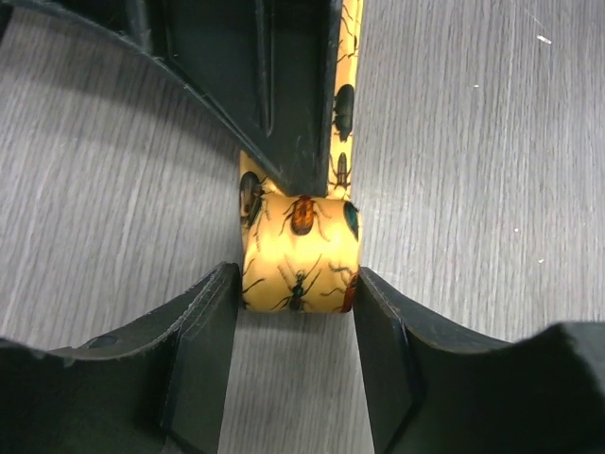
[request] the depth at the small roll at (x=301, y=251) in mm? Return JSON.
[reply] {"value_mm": 116}
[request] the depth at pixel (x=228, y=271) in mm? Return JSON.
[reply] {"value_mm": 133}
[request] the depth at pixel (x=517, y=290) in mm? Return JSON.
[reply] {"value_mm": 171}
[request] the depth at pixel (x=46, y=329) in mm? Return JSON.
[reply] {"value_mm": 139}
